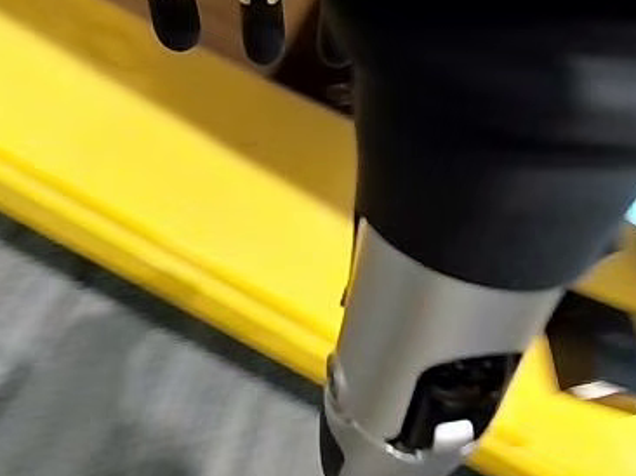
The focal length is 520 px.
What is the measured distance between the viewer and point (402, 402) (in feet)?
0.334

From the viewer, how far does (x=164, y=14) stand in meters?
0.162

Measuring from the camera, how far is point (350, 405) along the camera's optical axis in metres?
0.110

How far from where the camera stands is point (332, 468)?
0.457 ft

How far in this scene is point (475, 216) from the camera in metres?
0.070

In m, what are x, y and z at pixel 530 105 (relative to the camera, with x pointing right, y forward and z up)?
(0.024, 0.056, 0.015)

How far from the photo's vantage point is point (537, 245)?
72 mm

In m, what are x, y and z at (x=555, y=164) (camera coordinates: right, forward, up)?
(0.029, 0.062, 0.009)

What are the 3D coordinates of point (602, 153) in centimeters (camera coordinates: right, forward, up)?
(3.4, 6.2, 1.0)

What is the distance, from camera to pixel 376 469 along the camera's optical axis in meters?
0.122

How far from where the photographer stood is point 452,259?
7.6 cm

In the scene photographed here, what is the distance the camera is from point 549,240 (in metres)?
0.072
